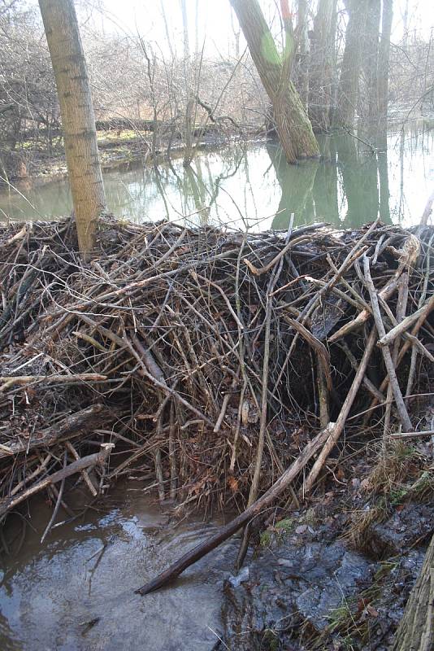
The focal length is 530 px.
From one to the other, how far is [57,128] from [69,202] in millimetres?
3533

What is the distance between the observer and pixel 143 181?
16.0m

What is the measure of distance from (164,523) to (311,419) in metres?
1.20

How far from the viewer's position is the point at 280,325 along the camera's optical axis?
12.8 ft

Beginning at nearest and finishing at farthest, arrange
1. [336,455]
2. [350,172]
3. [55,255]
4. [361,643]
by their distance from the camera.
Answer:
1. [361,643]
2. [336,455]
3. [55,255]
4. [350,172]

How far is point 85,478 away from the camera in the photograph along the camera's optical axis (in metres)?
3.45

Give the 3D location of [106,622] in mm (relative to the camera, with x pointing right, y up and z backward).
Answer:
(-576, -1554, -2758)

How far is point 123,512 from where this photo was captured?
3537mm

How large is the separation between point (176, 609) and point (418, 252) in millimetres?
3026

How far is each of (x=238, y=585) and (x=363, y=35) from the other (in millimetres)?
15918

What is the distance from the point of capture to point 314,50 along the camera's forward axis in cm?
1593

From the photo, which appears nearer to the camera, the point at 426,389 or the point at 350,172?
the point at 426,389

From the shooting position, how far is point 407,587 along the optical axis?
2.18m

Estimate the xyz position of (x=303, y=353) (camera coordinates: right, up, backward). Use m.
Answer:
(0.64, -0.21, -3.89)

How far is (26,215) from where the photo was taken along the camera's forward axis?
44.7ft

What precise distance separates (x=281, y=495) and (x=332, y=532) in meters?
0.44

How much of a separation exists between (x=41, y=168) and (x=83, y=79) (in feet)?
44.1

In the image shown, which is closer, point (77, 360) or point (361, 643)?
point (361, 643)

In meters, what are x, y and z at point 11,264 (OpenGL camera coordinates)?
(-1.95, 0.58, -5.01)

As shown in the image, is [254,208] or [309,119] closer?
[254,208]

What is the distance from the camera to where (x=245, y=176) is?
15.4 m

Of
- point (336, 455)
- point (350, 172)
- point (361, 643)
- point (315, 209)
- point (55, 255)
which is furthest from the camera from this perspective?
point (350, 172)

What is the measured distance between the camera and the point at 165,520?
11.2 ft
